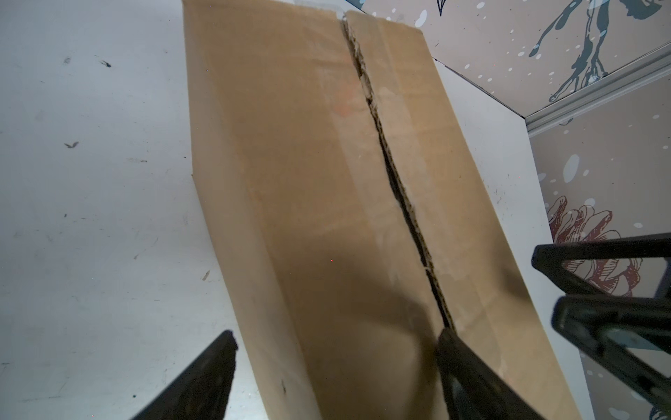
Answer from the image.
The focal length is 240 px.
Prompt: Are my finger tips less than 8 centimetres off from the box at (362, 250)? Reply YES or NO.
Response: YES

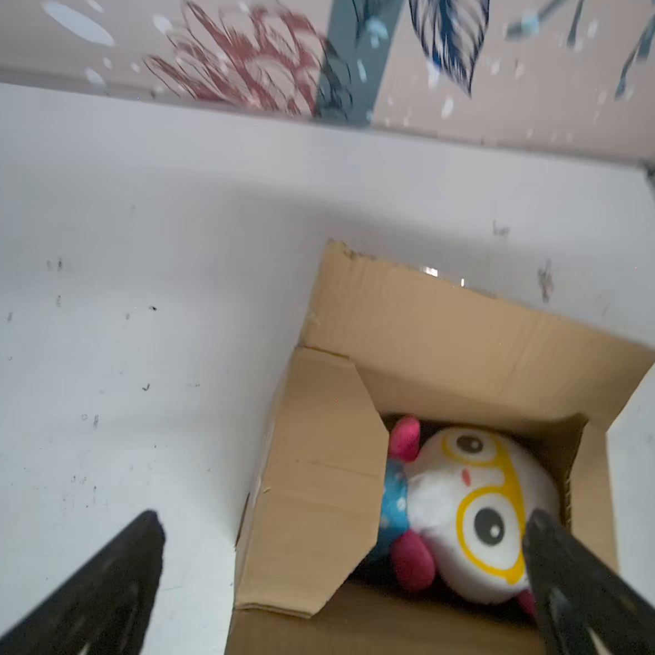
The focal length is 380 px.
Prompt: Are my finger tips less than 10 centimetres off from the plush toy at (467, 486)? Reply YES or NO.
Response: NO

